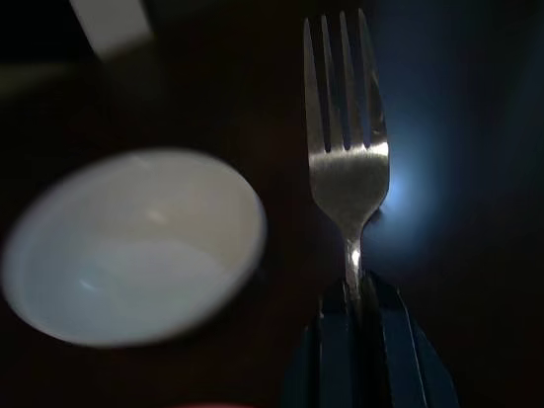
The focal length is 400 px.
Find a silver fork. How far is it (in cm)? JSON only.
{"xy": [348, 177], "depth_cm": 12.0}
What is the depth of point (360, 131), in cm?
12.3
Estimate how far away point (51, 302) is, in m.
0.237
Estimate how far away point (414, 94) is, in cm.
42.4
